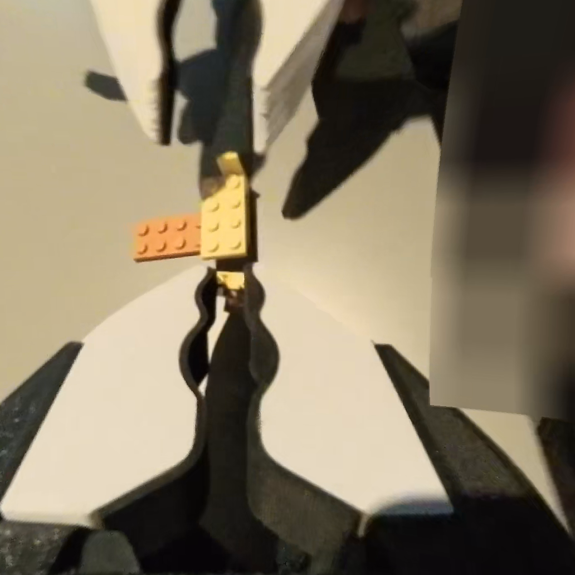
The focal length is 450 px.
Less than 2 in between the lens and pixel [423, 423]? No.
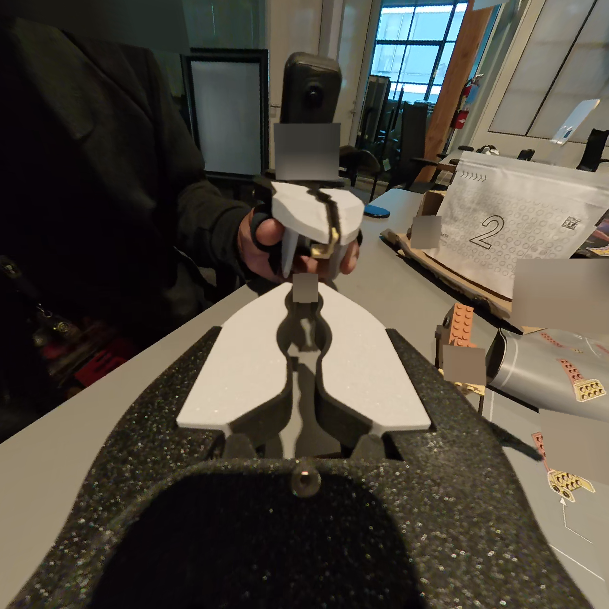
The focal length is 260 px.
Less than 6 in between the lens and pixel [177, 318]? No.
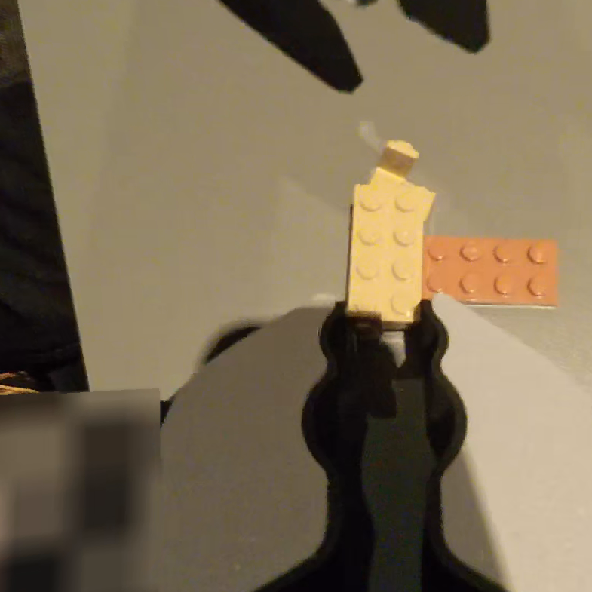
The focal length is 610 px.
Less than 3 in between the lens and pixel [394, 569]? No.
